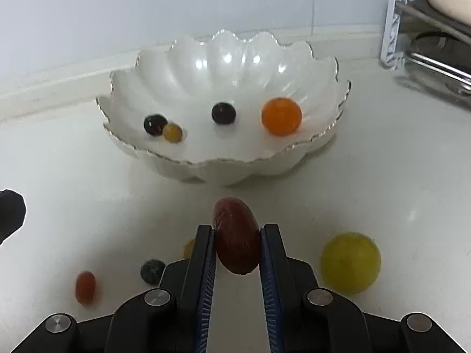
Operator: Nearer to camera: the dark red oval fruit near (236, 235), or the small dark fruit near (152, 124)?
A. the small dark fruit
B. the dark red oval fruit
Robot: B
Operator: What's the grasp width for the dark red oval fruit near (236, 235) in cm?
Robot: 1.7 cm
